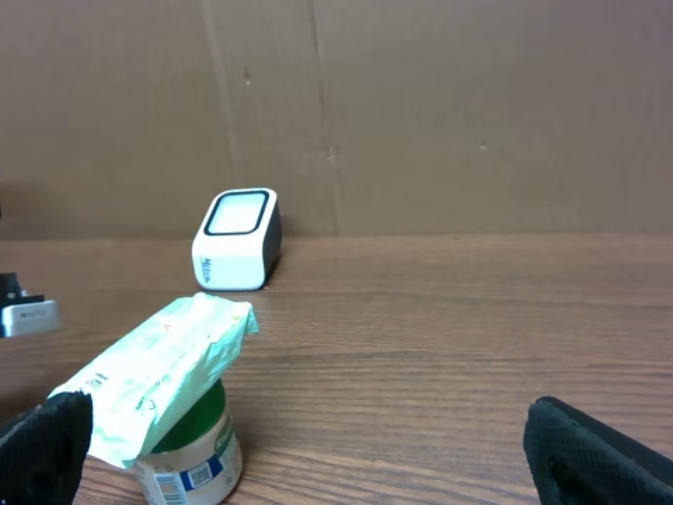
Operator: Say the depth of pixel <3, 265>.
A. 14.4 inches
B. 7.6 inches
C. 27.3 inches
Robot: C.
Operator: Say the depth of pixel <233, 55>.
A. 22.8 inches
B. 49.8 inches
Robot: A.
Operator: Say the depth of pixel <352, 104>.
A. 22.6 inches
B. 41.4 inches
Robot: A.
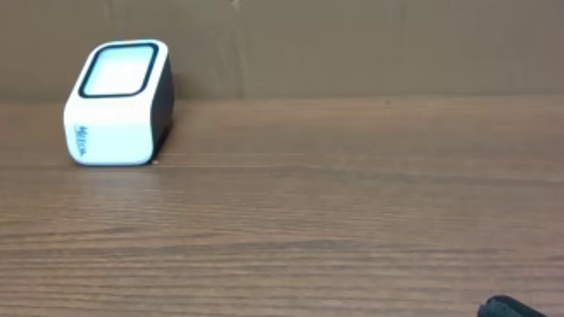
Operator: Say the depth of pixel <185, 88>.
A. 45.9 inches
B. 26.0 inches
Robot: B.
Operator: Say the depth of pixel <133, 43>.
A. 12.9 inches
B. 22.5 inches
Robot: B.
Operator: Say the depth of pixel <133, 250>.
A. 3.6 inches
B. 16.4 inches
C. 7.7 inches
Robot: B.
